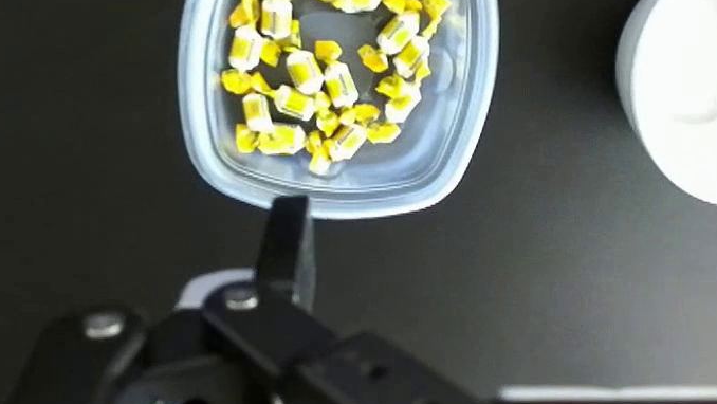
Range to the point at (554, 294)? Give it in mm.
About 548 mm from the camera.

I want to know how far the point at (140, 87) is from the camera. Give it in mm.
Approximately 469 mm.

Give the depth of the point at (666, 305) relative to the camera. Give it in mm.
The point at (666, 305) sits about 562 mm away.

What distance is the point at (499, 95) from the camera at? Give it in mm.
499 mm.

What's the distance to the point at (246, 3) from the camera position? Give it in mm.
Its depth is about 444 mm.

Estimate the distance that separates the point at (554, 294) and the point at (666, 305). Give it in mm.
Roughly 87 mm.

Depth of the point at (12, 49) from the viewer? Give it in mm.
It's about 455 mm away.

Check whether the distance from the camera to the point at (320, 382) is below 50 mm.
nope

